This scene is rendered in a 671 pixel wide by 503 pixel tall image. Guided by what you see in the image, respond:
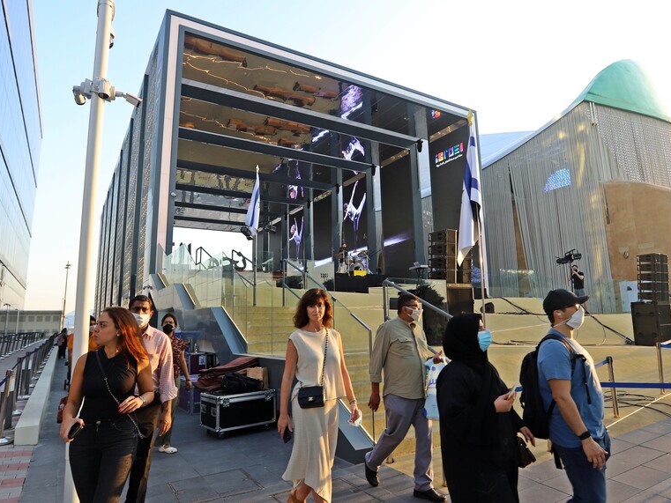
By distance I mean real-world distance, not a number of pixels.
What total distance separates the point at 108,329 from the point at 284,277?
761 centimetres

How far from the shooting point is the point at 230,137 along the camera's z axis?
23.4 m

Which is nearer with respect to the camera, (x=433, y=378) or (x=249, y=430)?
(x=433, y=378)

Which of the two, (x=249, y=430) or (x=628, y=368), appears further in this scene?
(x=628, y=368)

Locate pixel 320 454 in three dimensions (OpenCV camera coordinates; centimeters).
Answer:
(-11, 144, 315)

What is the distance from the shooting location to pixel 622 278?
25645mm

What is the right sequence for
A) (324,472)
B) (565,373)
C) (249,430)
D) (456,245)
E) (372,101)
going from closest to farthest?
(565,373) → (324,472) → (249,430) → (456,245) → (372,101)

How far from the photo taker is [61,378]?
47.8ft

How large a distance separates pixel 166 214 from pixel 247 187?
48.9ft

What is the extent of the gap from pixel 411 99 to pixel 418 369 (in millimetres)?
19893

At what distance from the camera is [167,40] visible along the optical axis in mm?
16933

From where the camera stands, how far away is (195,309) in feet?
36.8

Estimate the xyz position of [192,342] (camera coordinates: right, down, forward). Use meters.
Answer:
(-3.49, 2.21, 10.89)

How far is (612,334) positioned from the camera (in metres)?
15.2

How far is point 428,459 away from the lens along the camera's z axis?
3924 mm

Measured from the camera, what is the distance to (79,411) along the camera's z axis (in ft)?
8.71

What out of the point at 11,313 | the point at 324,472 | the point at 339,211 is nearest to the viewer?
the point at 324,472

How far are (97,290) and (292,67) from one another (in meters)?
58.2

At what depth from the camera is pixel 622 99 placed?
1174 inches

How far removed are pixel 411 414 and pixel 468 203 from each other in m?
4.21

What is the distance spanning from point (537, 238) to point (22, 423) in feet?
91.4

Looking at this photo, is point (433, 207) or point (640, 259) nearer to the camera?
point (640, 259)

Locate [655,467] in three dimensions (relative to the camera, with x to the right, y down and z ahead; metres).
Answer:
(3.25, 2.20, 4.55)
